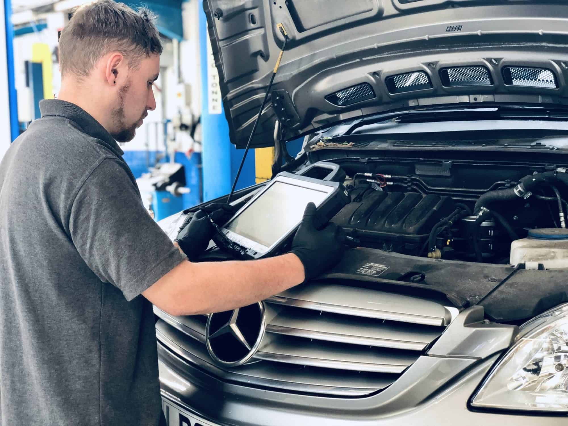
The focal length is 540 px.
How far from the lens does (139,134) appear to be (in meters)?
7.86

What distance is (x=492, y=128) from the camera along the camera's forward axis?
1.78 metres

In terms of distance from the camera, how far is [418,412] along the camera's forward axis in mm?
960

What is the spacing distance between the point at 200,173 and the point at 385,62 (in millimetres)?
5354

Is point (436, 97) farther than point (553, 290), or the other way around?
point (436, 97)

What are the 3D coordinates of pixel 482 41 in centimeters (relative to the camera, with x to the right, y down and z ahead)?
(62, -54, 169)

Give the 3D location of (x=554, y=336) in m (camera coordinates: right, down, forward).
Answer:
(0.48, 0.22, 0.96)

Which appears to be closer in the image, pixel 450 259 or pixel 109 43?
pixel 109 43

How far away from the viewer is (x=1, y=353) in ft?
3.53

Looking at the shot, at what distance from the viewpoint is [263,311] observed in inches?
47.3

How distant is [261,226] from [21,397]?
70cm

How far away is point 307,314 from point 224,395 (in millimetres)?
253

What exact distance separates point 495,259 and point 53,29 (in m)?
6.98

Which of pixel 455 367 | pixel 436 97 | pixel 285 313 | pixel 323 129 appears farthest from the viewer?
pixel 323 129

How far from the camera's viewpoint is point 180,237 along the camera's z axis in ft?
5.10

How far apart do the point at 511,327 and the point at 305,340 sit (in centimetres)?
43

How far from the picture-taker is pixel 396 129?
2.04m

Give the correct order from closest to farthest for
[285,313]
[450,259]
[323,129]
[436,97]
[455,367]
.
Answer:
[455,367] < [285,313] < [450,259] < [436,97] < [323,129]

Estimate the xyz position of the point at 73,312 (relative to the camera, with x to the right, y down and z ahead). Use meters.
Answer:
(-0.39, 0.19, 1.00)

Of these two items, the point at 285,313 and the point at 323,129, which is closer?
the point at 285,313

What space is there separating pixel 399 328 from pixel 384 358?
0.23 ft

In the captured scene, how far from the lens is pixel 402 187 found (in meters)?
1.82

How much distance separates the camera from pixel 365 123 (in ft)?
7.34
